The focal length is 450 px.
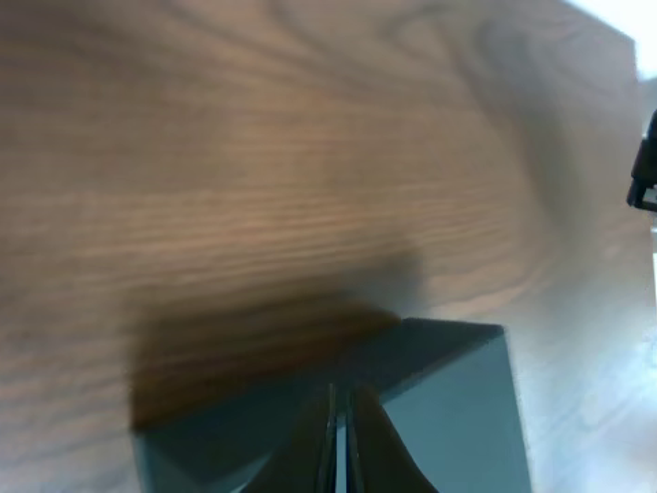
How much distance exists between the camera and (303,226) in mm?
279

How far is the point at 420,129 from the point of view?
1.174 feet

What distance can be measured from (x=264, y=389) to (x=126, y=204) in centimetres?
12.2

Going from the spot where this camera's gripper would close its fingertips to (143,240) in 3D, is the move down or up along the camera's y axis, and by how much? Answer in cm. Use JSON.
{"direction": "up", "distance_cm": 3.7}

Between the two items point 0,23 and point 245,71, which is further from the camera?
point 245,71

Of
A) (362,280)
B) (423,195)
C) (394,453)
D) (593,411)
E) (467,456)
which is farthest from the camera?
(593,411)

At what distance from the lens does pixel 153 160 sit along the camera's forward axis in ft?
0.727

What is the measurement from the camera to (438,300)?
0.366 meters

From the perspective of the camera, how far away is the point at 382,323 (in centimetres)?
32.3

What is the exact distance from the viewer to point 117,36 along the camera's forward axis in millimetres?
212

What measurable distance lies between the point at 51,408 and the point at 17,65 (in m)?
0.145

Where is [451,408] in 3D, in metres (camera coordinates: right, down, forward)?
(0.062, 0.082, 0.221)

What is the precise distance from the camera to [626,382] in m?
0.665

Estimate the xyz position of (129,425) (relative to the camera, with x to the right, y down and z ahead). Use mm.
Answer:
(-94, 84, 210)

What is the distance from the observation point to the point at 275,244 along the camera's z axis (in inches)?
10.48

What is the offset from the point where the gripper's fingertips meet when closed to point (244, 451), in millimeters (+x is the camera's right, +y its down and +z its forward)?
(-34, 46, 79)

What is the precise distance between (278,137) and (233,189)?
4.6 cm

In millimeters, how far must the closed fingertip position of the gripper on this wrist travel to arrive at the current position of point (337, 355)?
197

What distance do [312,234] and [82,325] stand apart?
5.41 inches

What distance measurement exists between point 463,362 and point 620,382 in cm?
57.8

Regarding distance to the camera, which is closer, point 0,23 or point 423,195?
point 0,23

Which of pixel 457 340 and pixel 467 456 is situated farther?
pixel 457 340

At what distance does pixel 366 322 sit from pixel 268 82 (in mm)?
169

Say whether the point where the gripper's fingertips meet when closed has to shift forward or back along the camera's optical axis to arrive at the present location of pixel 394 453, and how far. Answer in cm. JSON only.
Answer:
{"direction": "back", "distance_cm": 3.2}

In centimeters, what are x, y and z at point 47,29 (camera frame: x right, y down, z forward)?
(-12.2, -9.4, 19.4)

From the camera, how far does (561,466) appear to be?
1.678 feet

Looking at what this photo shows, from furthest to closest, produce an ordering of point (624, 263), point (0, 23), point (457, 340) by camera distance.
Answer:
point (624, 263) > point (457, 340) > point (0, 23)
